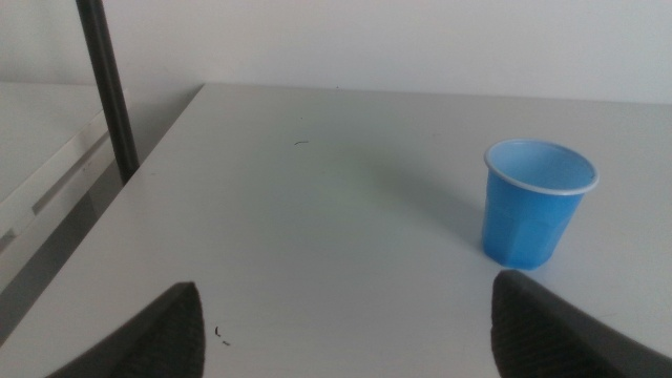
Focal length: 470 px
With the camera turning leftward, would whatever is at the centre of the current view leave the shot later or earlier than the cup?
=> later
Would a person facing the camera need to reach to their right to get the cup?
=> no
